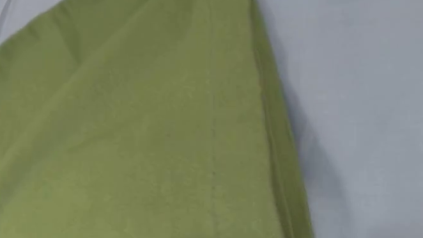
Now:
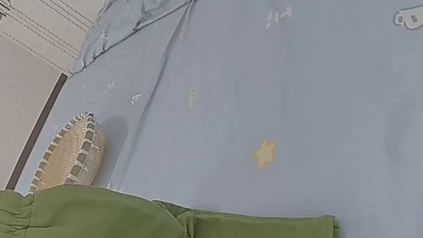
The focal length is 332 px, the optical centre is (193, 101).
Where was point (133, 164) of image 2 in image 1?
out of view
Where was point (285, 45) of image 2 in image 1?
hidden
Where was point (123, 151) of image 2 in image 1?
out of view
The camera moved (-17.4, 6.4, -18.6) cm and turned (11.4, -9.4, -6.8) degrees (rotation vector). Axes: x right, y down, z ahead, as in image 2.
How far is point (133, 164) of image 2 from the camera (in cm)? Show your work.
In image 1: out of view, so can't triangulate
Estimated depth ≈ 61.6 cm
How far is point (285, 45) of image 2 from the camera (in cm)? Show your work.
In image 1: hidden, so can't triangulate
Estimated depth ≈ 47.2 cm
